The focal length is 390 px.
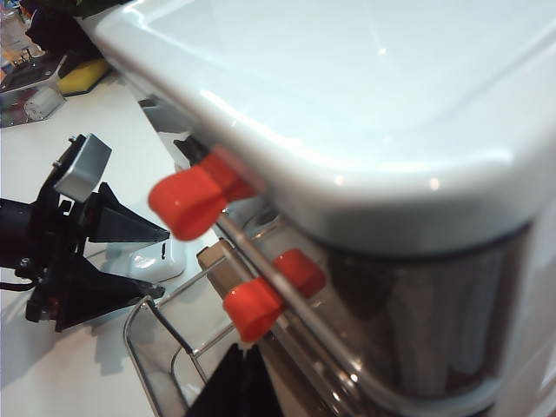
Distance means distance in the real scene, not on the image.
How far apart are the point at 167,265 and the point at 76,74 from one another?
2.235 feet

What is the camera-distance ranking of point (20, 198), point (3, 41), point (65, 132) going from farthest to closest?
point (3, 41) > point (65, 132) > point (20, 198)

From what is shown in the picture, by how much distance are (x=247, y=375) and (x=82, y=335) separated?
1.097 feet

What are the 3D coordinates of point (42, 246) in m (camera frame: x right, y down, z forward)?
(-0.199, 0.032, 0.329)

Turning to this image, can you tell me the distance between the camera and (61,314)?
319 millimetres

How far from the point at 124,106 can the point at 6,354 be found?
477 millimetres

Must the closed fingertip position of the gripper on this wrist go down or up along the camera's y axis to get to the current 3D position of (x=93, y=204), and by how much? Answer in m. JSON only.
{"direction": "up", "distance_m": 0.040}

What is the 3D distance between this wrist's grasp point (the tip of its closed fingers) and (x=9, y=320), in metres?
0.414

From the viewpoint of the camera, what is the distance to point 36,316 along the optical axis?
305 mm

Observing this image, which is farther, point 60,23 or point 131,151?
point 60,23

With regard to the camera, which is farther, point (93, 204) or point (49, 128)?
point (49, 128)

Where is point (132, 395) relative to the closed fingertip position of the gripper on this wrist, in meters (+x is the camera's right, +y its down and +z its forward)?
(-0.106, 0.107, 0.209)

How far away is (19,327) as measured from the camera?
15.42 inches

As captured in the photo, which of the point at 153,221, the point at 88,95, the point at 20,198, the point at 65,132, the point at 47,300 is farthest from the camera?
the point at 88,95

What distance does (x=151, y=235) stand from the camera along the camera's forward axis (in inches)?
16.05

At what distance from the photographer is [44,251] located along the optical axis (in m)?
0.327

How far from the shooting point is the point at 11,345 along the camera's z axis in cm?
37.6

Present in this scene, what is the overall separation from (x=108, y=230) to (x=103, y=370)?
0.131m

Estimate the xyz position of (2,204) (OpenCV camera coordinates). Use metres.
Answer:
(-0.229, -0.002, 0.324)

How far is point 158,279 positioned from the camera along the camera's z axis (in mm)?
375

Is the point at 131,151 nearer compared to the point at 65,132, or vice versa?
the point at 131,151

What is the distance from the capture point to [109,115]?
711 millimetres

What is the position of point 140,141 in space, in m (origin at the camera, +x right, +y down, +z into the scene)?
(-0.219, -0.101, 0.608)

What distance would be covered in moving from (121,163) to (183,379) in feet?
1.220

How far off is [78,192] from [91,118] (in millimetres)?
482

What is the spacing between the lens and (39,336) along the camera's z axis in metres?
0.375
